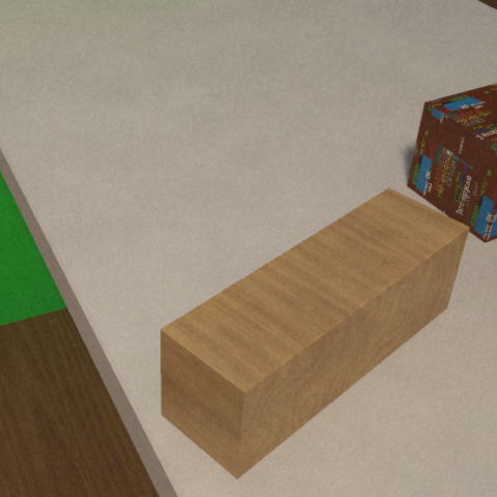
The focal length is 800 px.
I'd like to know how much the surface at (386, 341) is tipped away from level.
90°
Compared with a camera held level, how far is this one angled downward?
37°
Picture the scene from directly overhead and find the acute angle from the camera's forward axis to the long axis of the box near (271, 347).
41°
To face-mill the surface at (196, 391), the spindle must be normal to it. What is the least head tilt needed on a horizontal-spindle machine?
0°
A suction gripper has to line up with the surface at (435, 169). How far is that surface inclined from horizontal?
90°
